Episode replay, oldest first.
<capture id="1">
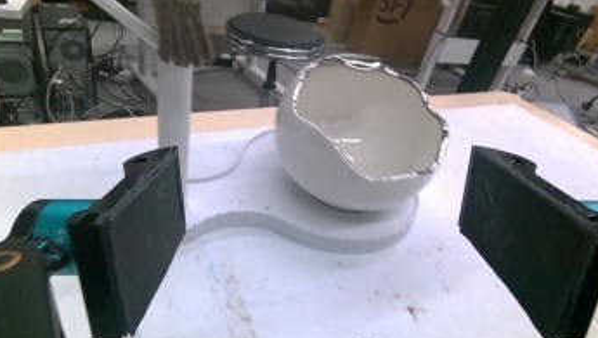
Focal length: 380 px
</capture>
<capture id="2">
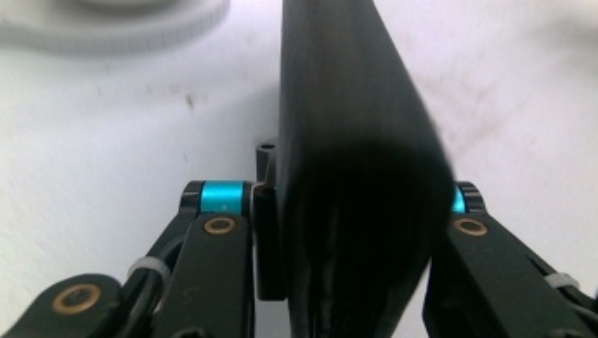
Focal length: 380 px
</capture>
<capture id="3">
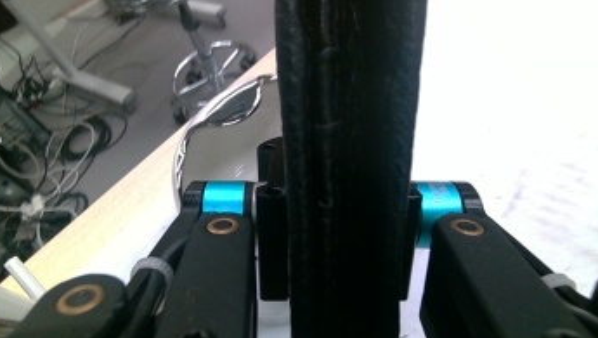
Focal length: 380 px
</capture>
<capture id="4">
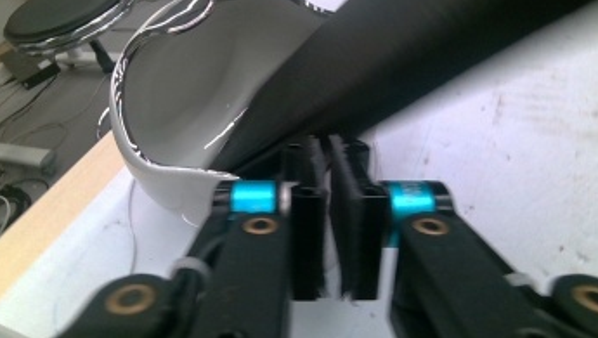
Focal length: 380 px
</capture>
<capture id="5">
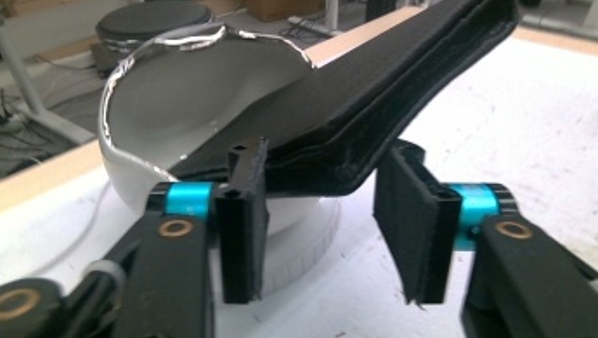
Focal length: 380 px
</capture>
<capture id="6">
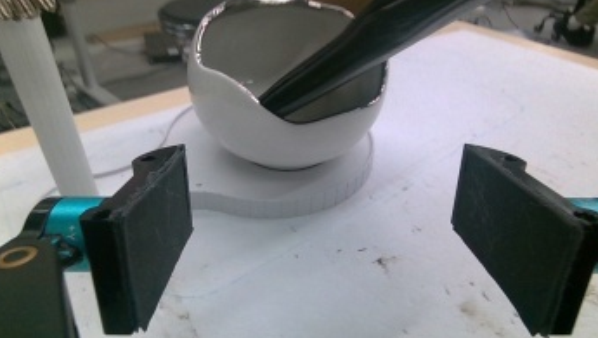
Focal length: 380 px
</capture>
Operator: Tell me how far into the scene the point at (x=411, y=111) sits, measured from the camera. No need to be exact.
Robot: Approx. 0.38 metres
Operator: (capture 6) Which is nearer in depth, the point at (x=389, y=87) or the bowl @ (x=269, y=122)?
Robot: The bowl @ (x=269, y=122)
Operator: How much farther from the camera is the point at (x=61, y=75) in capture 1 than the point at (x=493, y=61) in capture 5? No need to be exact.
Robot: 0.86 metres
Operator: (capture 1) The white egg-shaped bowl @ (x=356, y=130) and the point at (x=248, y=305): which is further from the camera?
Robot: The white egg-shaped bowl @ (x=356, y=130)
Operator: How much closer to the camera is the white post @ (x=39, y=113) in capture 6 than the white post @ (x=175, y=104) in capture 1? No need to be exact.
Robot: 0.04 metres
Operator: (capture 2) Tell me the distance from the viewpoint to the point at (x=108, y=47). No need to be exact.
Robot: Approx. 0.22 metres
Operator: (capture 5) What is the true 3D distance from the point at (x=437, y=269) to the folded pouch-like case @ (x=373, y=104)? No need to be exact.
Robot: Approx. 0.04 metres
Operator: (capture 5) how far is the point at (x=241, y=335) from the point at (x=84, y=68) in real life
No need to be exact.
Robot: Approx. 2.20 metres
